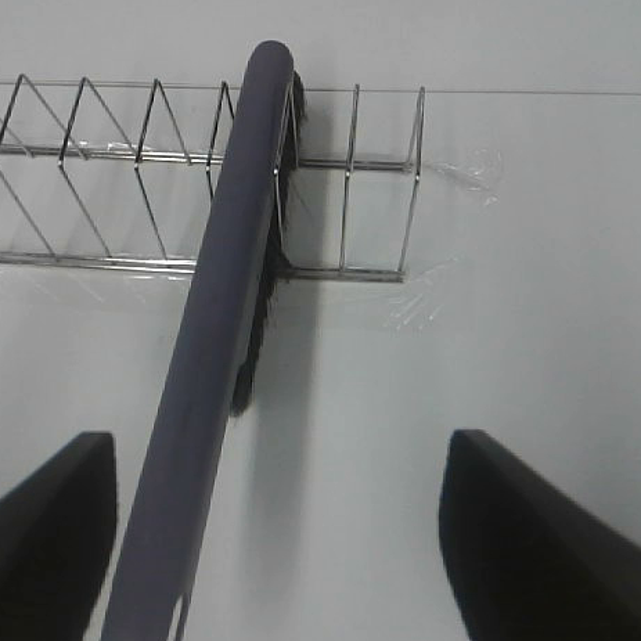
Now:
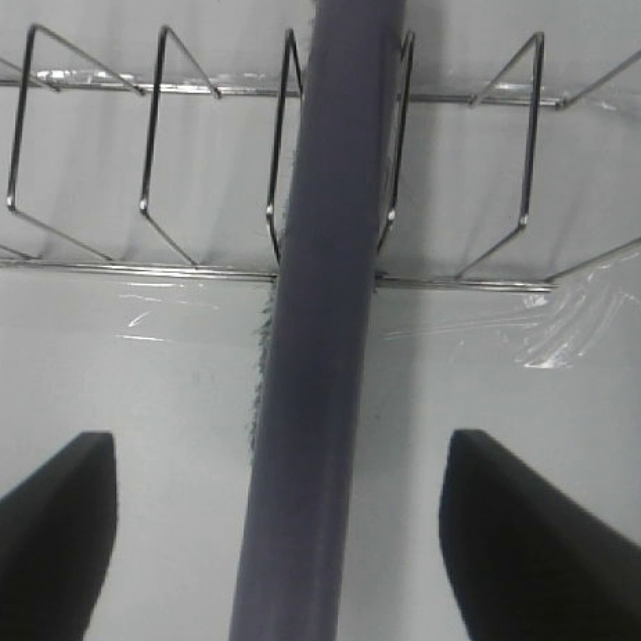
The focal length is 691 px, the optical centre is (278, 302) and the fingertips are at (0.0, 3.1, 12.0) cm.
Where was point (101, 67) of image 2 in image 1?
[119, 130]
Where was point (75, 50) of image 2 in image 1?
[106, 109]
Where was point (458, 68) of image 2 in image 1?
[341, 148]
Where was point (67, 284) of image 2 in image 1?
[81, 276]
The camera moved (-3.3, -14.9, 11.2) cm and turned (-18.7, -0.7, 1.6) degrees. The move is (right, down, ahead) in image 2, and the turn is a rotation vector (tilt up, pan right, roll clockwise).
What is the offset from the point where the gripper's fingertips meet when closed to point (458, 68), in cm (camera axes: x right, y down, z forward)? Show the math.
Same point in image 1: (341, 148)
Lens distortion: small
Without the rotation = (341, 148) rotated by (18.7, 0.7, -1.6) degrees = (351, -120)
Shift in y = -120 - 68 = -188 px
Pixels from centre = -120 - 302 = -422 px
Depth = (focal length × move down - pixels from centre × move ahead) / shift = (691 × (-14.9) - (-422) × 11.2) / (-188) = (-10295.9 - (-4726.4)) / (-188) = -5569.5 / (-188) = 29.6 cm
Right of the camera = (x - centre x) × depth / focal length = (458 - 278) × 29.6 / 691 = 7.7 cm
Down from the camera = (y - centre y) × depth / focal length = (68 - 302) × 29.6 / 691 = -10.0 cm
From the fingertips = (right, down, depth) - fingertips = (7.7, -10.0, 29.6) - (0.0, 3.1, 12.0) = (7.7, -13.1, 17.6) cm
If I closed now, would that point be between the fingertips? no
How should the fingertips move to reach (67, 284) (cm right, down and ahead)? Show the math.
Same point in image 1: (81, 276)
Lens distortion: small
Without the rotation = (81, 276) rotated by (18.7, 0.7, -1.6) degrees = (73, 45)
Shift in y = 45 - 284 = -239 px
Pixels from centre = 45 - 302 = -257 px
Depth = (focal length × move down - pixels from centre × move ahead) / shift = (691 × (-14.9) - (-257) × 11.2) / (-239) = (-10295.9 - (-2878.4)) / (-239) = -7417.5 / (-239) = 31.0 cm
Right of the camera = (x - centre x) × depth / focal length = (67 - 278) × 31.0 / 691 = -9.5 cm
Down from the camera = (y - centre y) × depth / focal length = (284 - 302) × 31.0 / 691 = -0.8 cm
From the fingertips = (right, down, depth) - fingertips = (-9.5, -0.8, 31.0) - (0.0, 3.1, 12.0) = (-9.5, -3.9, 19.0) cm
If I closed now, would that point be between the fingertips? no
